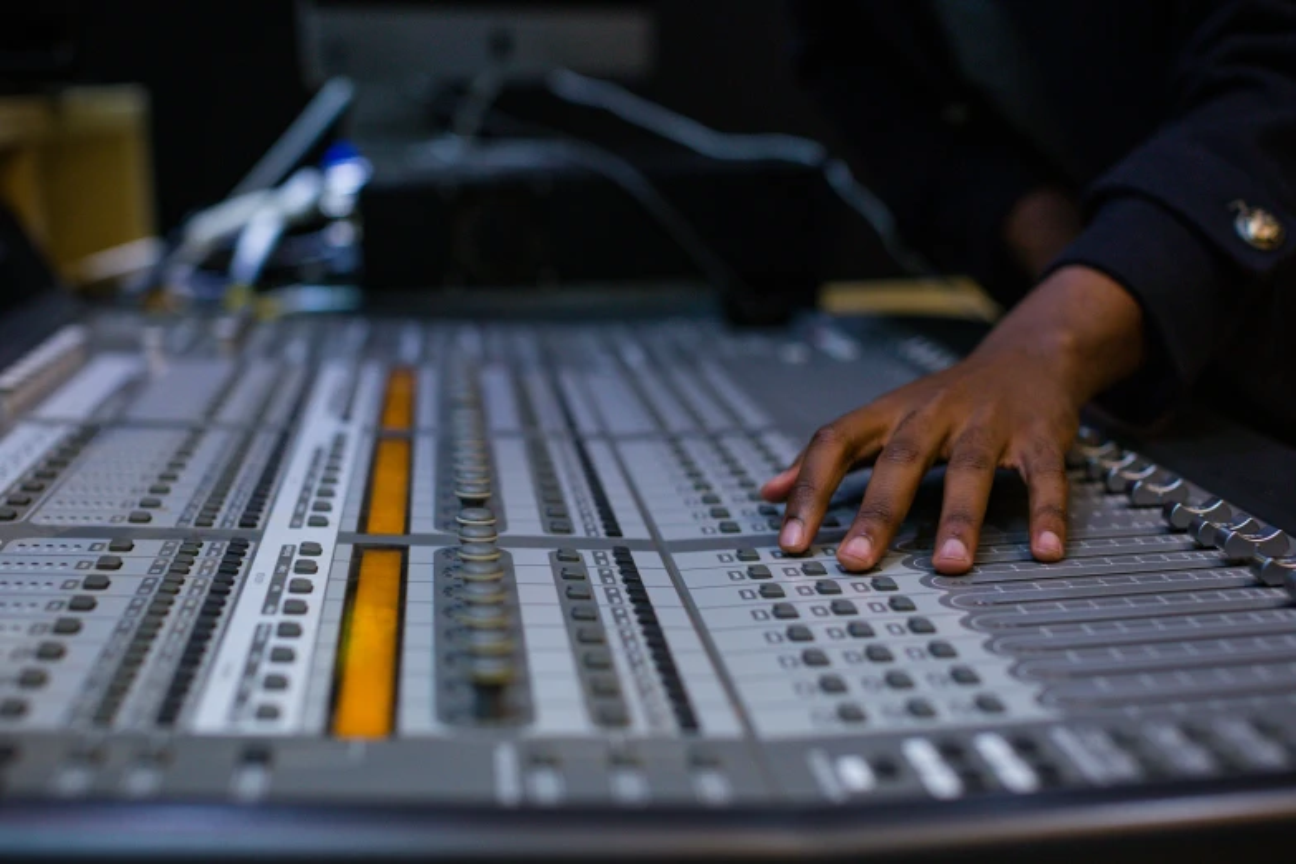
Of the spot at pixel (421, 719) and the jacket cuff at (1161, 297), the one with the larger depth is the jacket cuff at (1161, 297).
Comparing how far the spot at pixel (1078, 356) and the spot at pixel (974, 707) are from the camera, the farther is the spot at pixel (1078, 356).
The distance from the camera to the spot at pixel (1293, 356) comes out to 128.8cm.
